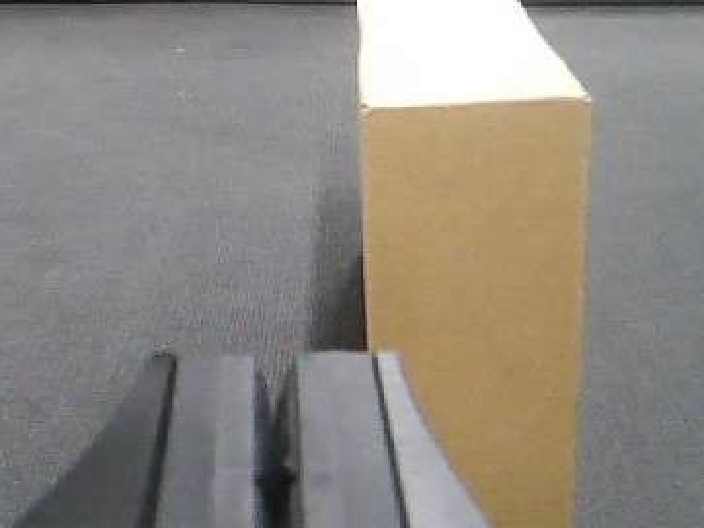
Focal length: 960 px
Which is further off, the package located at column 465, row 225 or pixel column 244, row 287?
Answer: Pixel column 244, row 287
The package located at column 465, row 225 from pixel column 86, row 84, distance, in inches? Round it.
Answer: 21 inches
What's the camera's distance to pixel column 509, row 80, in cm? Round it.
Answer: 24 centimeters
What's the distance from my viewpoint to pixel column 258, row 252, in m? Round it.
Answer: 0.48 meters
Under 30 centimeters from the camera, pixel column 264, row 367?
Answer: No
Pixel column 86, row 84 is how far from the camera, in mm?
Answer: 709 millimeters
